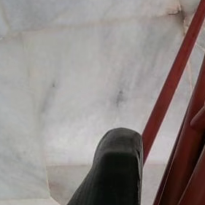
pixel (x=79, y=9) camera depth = 26.0 inches
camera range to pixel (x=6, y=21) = 28.3 inches
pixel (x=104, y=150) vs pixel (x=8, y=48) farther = Pixel (x=8, y=48)
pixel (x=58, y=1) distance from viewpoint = 26.4 inches
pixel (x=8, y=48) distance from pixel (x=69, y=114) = 8.0 inches
